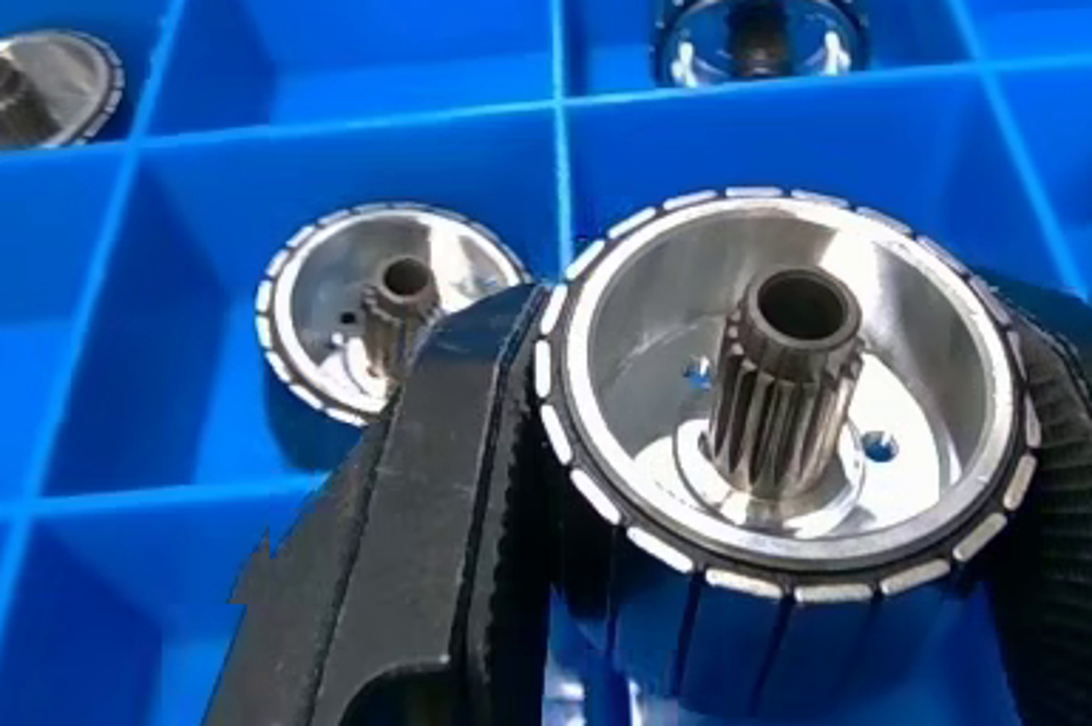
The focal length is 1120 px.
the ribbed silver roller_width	3.2 cm
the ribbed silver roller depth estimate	7.3 cm
